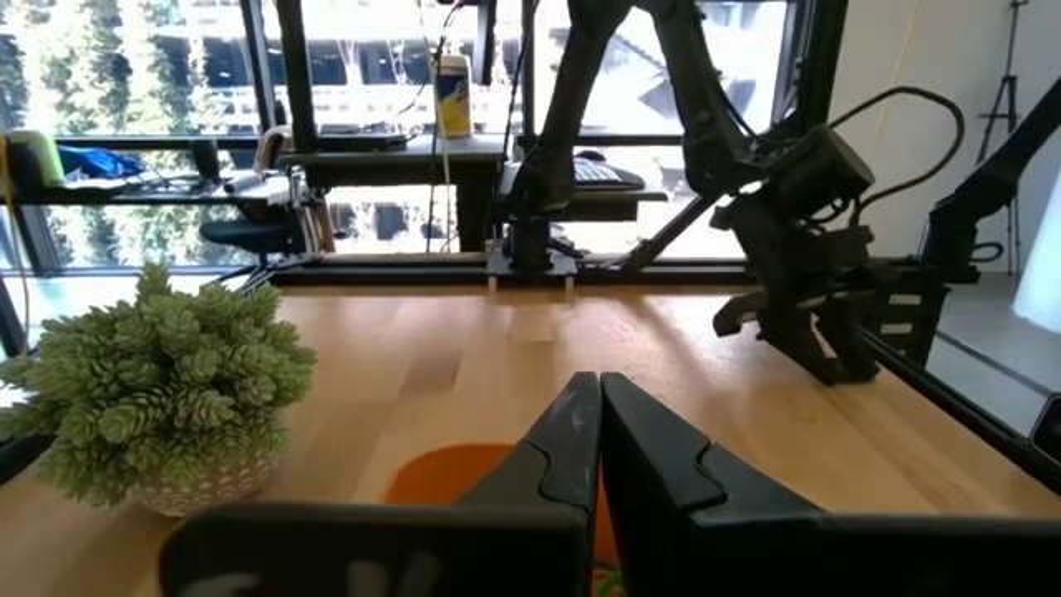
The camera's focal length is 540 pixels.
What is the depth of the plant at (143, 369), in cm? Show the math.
Real span: about 10.3 cm
Endpoints: (109, 309), (201, 472)
Apparent span = sqrt((201 - 109)^2 + (472 - 309)^2) = 187 px
Distance from the camera = focal length * real span / apparent span = 540 * 10.3 / 187 = 29.7 cm
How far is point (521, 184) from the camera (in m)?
0.704
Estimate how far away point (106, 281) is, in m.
3.502
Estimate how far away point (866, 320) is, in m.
0.763
